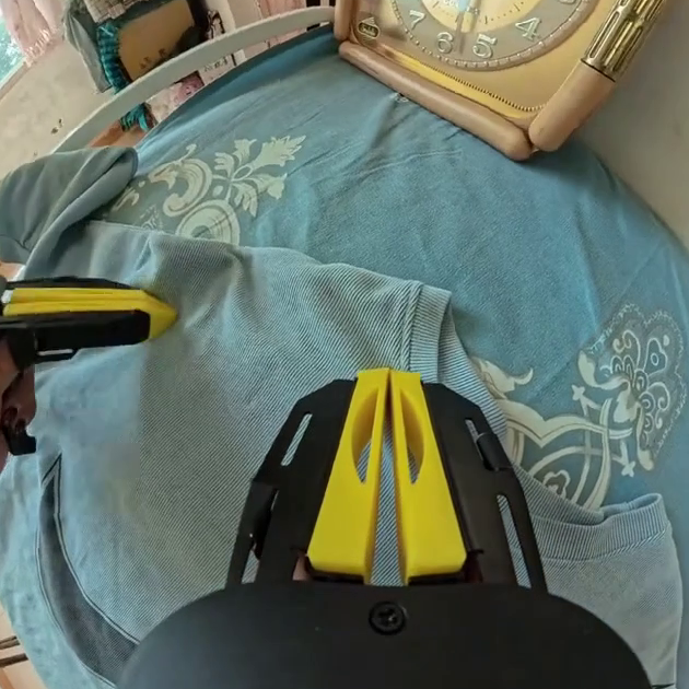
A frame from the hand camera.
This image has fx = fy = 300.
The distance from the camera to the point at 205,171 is 28.3 cm.
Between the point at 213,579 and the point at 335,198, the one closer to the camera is the point at 213,579.
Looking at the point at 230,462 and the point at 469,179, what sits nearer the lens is the point at 230,462.
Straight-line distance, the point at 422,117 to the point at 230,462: 34.1 cm.
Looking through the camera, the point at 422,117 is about 25.7 cm away.
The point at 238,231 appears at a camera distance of 23.0 cm.
